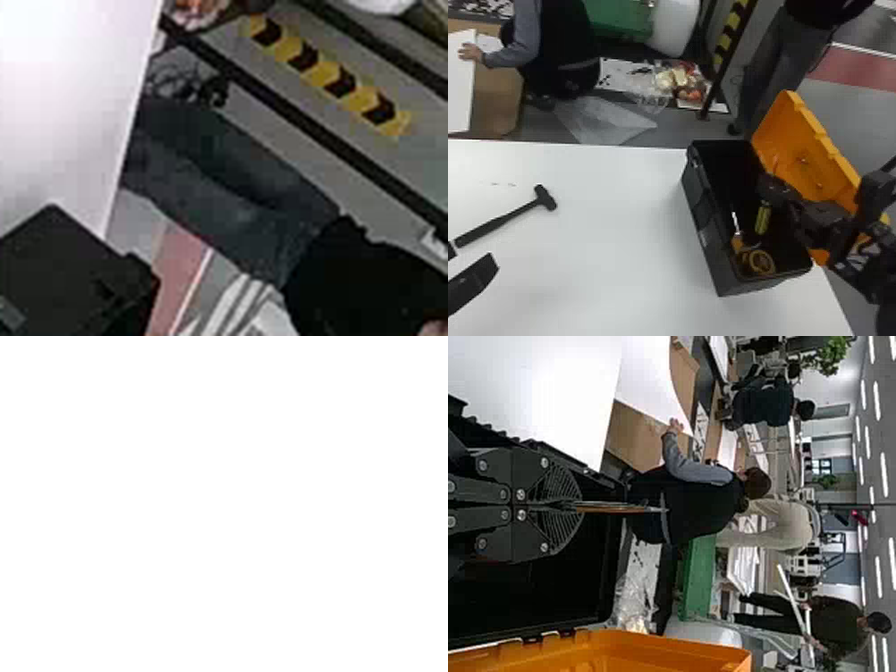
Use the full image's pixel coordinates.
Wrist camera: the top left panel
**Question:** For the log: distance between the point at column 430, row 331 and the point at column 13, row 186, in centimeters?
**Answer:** Just about 141.4 cm.

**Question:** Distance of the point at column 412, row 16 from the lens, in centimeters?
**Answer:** Close to 288.6 cm.

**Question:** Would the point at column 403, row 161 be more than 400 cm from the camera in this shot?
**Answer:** No.

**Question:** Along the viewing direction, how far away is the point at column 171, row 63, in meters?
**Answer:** Somewhere near 2.488 m.

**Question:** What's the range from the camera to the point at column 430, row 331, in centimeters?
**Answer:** Estimated at 176.0 cm.

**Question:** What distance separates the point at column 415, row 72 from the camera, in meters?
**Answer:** Somewhere near 2.408 m.

